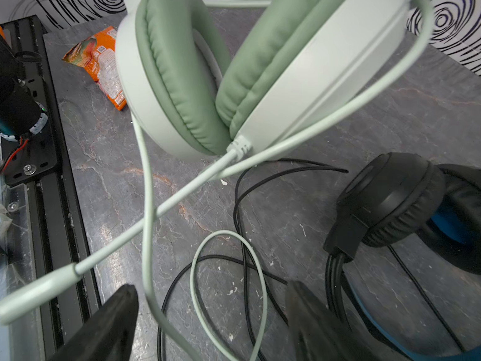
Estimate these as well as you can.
Measuring the black headset near <453, 204>'s sideways offset from the gripper along the camera's left-to-right axis, is it negative or positive?
positive
Judging by the camera image, is 'the gripper is not to the left of the black headset near <453, 204>' false or true?
false
